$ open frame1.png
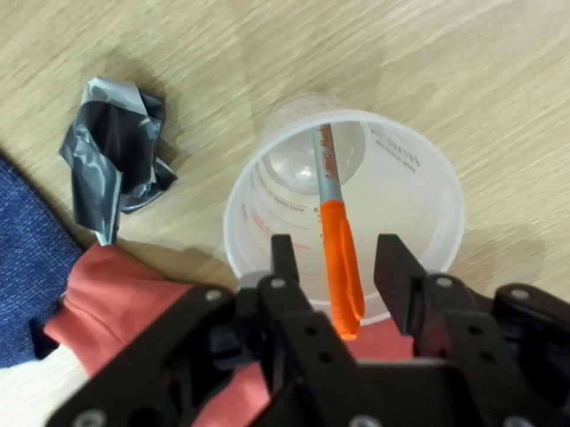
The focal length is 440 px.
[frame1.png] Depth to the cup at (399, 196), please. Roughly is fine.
Close to 0.22 m.
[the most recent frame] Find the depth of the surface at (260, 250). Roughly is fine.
That's 0.20 m.
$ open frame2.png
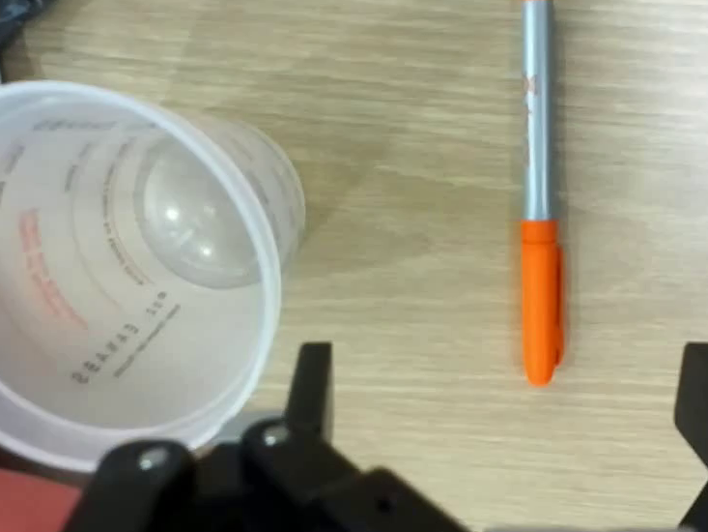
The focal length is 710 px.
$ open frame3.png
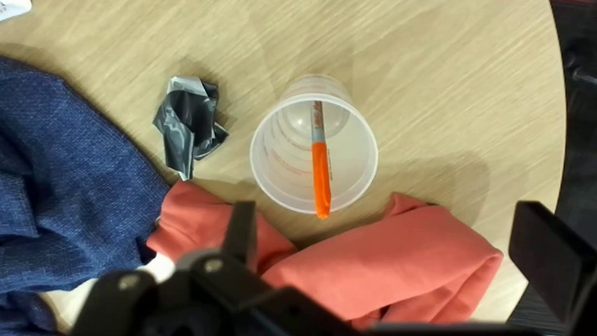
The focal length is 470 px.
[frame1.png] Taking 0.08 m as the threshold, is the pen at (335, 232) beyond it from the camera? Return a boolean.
true
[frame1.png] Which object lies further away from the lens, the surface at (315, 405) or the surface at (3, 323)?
The surface at (3, 323) is further away.
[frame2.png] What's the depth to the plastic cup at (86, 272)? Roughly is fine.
It's about 0.23 m away.
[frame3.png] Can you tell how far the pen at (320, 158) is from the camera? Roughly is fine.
Around 0.37 m.
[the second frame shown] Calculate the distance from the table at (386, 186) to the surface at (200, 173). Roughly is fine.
Best guess: 0.07 m.
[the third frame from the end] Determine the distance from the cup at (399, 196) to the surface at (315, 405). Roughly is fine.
Close to 0.16 m.
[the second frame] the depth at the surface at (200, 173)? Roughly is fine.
0.26 m or so.
